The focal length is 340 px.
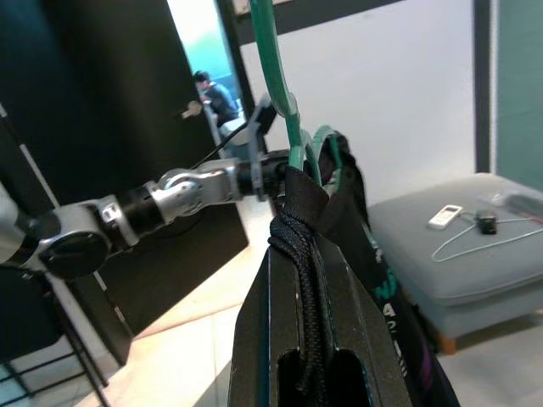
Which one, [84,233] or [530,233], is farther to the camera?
[530,233]

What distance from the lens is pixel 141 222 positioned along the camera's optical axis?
15.17 inches

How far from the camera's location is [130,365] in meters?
1.214

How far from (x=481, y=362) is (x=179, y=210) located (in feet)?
3.035

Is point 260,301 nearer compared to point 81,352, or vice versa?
point 260,301

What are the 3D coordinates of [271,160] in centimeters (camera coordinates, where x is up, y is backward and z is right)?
(4.2, -39.7, -0.1)

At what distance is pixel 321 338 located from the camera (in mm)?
66

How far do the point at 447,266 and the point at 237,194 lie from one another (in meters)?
0.660

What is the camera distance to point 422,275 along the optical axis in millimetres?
858

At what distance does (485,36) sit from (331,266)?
1.244 m

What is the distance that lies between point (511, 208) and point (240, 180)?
0.856 meters

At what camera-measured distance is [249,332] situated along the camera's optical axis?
0.068 metres

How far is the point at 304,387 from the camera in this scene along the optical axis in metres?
0.064

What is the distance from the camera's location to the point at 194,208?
41.1 centimetres

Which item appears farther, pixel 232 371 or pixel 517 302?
pixel 517 302

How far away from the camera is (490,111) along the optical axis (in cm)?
107.3

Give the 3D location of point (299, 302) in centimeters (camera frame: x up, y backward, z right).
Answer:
(-2.2, -7.2, 0.6)

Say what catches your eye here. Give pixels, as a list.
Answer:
- person [216, 97]
- teal hanger [277, 77]
